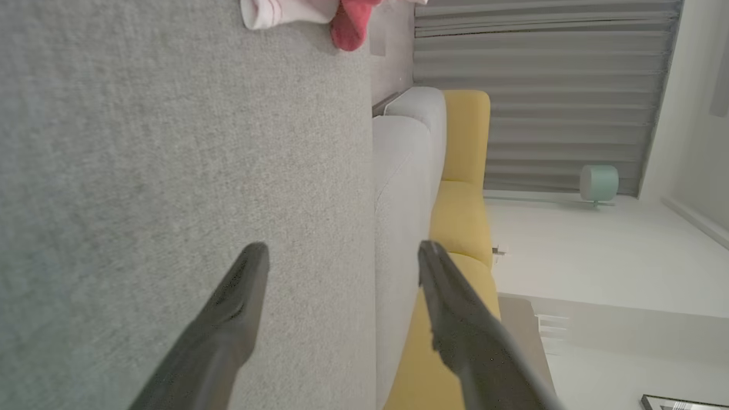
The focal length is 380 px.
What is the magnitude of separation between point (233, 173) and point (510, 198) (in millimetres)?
3647

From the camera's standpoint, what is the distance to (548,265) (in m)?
2.30

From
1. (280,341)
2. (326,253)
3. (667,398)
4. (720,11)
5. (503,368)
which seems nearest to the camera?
(503,368)

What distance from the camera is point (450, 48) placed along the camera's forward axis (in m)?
3.41

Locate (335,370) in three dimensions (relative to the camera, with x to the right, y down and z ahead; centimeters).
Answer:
(-2.1, 11.9, 26.3)

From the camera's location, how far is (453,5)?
10.825 ft

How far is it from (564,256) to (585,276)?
0.25 m

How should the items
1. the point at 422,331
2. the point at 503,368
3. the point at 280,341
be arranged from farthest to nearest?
the point at 422,331 > the point at 280,341 > the point at 503,368

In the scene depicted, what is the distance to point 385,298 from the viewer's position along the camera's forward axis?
0.71 m

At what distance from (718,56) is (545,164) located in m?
1.44

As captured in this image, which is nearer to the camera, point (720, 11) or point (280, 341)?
point (280, 341)

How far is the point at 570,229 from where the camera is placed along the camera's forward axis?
280.8 centimetres

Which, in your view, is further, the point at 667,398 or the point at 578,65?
the point at 578,65

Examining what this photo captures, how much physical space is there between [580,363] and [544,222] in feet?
4.20

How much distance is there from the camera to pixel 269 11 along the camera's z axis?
0.469 ft

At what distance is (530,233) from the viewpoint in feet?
9.04

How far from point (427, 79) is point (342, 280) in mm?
3512

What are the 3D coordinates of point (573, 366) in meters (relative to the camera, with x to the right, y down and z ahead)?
(1.020, 0.792, 1.844)

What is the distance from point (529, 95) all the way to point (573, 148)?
0.62 m

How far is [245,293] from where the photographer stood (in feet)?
0.28

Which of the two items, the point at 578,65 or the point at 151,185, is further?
the point at 578,65

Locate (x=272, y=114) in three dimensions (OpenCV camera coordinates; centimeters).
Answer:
(-4.0, -3.9, 16.4)

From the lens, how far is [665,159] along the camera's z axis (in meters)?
3.30
